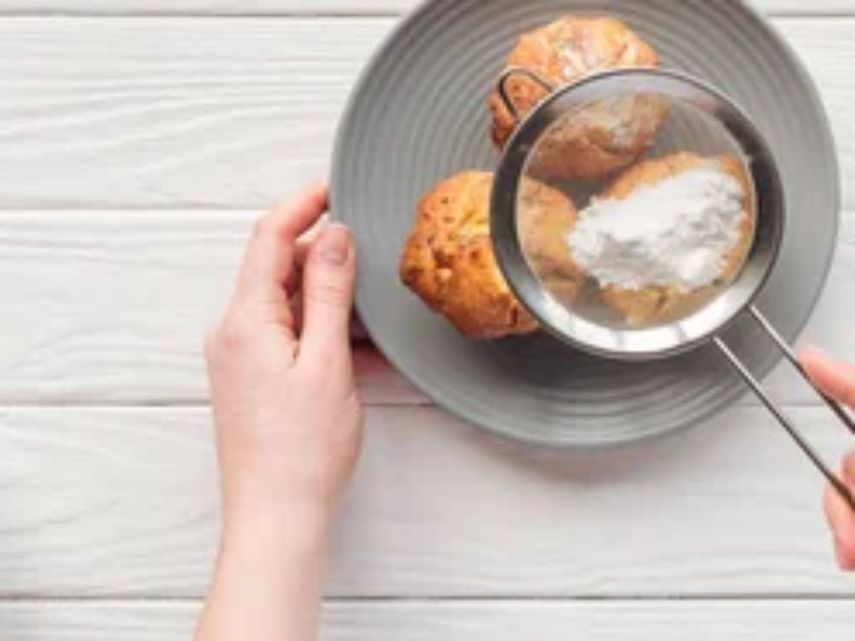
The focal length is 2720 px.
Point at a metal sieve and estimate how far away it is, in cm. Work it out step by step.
Location: (639, 149)
Opposite edges: (522, 70), (846, 494)
Size in pixels = √((846 - 522)² + (494 - 70)²) = 534 px
True size ≈ 21.6 cm
Distance = focal length × true size / size in pixels = 2720 × 21.6 / 534 = 110.0 cm
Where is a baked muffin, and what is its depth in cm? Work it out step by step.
Location: (474, 256)
Opposite edges: (401, 270), (567, 246)
Size in pixels = √((567 - 401)² + (270 - 246)²) = 168 px
True size ≈ 6.8 cm
Distance = focal length × true size / size in pixels = 2720 × 6.8 / 168 = 110.1 cm
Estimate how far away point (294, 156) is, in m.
1.195
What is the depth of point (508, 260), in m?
1.088
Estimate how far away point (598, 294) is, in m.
1.094
